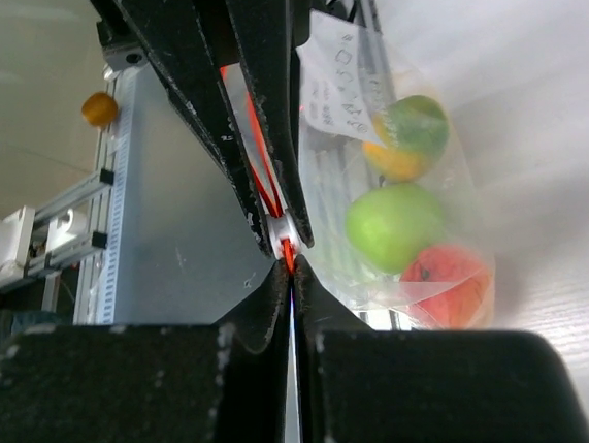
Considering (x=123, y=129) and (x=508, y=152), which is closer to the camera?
(x=508, y=152)

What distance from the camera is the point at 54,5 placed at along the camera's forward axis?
3.165 feet

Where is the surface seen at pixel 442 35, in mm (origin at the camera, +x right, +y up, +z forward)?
(156, 196, 422)

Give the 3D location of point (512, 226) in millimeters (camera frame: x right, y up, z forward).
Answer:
(181, -4, 334)

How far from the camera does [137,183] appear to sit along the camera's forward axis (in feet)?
2.19

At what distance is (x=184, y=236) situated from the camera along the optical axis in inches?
22.68

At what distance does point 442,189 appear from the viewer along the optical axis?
0.37 metres

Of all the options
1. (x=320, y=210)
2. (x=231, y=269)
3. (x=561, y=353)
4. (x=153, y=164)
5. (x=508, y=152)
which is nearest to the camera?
(x=561, y=353)

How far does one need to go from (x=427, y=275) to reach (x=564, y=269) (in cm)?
10.1

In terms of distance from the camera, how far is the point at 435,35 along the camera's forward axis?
0.43 m

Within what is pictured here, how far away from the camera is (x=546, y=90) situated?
0.34 m

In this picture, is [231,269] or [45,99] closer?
[231,269]

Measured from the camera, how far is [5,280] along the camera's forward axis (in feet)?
2.20

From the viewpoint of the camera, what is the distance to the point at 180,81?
11.5 centimetres

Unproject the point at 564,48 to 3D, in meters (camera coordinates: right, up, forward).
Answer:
(0.234, 0.150, 0.345)

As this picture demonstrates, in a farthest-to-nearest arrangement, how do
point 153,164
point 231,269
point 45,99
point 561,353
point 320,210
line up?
point 45,99 → point 153,164 → point 231,269 → point 320,210 → point 561,353

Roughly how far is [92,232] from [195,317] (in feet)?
0.73

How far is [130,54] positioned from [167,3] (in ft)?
0.22

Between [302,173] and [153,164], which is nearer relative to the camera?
[302,173]

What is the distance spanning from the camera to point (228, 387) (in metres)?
0.04

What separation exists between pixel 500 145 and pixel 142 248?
1.649 ft

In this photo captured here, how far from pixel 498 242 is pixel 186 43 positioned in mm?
311

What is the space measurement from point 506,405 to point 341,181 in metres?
0.40
